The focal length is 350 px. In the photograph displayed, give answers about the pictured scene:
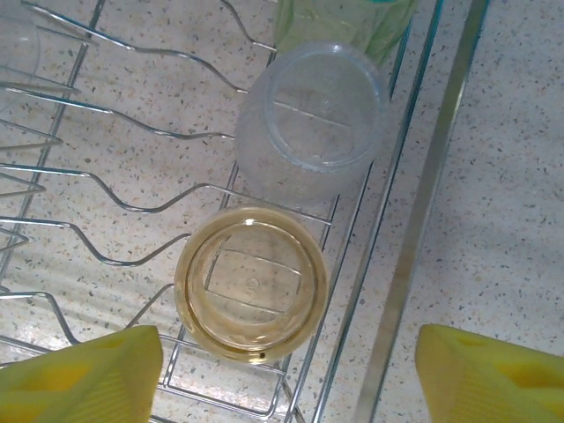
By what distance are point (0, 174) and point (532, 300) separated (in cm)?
36.5

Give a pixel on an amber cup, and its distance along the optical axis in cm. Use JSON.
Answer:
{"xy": [251, 282], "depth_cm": 22.6}

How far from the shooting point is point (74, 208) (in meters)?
0.22

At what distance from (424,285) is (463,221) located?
0.05 meters

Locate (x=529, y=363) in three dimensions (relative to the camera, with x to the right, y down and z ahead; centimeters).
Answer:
(5.0, 3.0, 7.0)

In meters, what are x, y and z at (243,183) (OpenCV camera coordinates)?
(-0.026, -0.021, 0.230)

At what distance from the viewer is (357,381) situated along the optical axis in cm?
22.4

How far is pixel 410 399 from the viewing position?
0.738 feet

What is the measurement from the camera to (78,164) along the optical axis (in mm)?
226

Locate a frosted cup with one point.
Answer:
[317,119]

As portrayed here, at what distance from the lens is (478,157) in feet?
0.78

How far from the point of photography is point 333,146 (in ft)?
0.42

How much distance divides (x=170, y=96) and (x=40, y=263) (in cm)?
13.8

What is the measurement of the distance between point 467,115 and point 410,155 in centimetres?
5.1

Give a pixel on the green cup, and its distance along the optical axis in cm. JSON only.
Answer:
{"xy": [344, 22], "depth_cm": 15.7}

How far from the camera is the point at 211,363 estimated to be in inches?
8.71

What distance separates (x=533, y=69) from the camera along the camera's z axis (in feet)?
0.80
